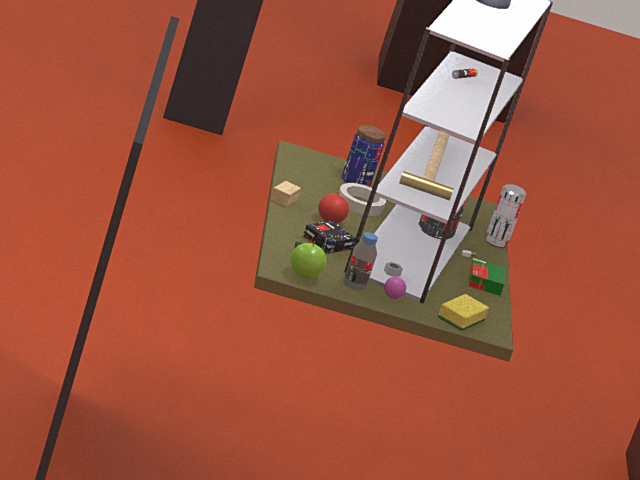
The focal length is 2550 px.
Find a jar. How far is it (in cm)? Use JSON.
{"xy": [364, 155], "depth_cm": 560.3}
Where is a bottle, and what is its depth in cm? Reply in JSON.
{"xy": [361, 263], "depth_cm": 514.1}
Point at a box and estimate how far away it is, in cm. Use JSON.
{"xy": [329, 237], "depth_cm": 528.9}
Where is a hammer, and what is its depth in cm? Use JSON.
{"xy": [430, 172], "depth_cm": 526.2}
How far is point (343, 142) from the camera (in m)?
7.961
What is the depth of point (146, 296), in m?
6.617
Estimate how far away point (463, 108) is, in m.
5.198
